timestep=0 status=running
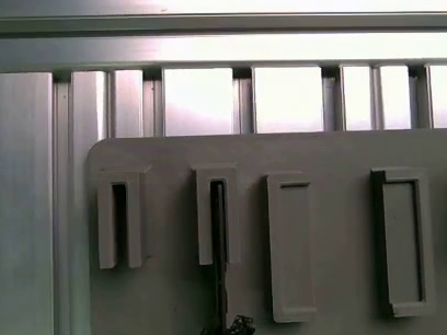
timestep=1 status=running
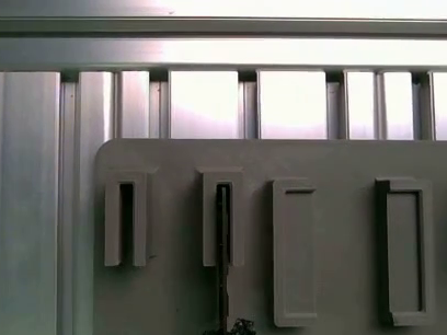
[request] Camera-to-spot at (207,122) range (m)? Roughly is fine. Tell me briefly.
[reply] The spot at (207,122) lies at roughly 0.19m from the camera.
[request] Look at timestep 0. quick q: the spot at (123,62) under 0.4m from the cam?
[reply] yes
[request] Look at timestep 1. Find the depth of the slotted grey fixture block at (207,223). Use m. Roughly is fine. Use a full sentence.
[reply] Looking through the camera, the slotted grey fixture block at (207,223) is about 0.18m away.
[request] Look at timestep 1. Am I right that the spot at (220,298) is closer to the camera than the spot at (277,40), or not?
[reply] yes
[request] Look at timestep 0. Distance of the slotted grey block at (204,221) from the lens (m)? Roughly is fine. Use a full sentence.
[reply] Judging by eye, the slotted grey block at (204,221) is 0.17m from the camera.
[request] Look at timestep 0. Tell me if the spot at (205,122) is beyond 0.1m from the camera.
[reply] yes
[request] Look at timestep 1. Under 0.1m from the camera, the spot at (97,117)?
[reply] no
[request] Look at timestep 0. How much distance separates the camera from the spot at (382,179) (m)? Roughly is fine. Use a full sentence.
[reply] Relative to the camera, the spot at (382,179) sits at a depth of 0.18m.
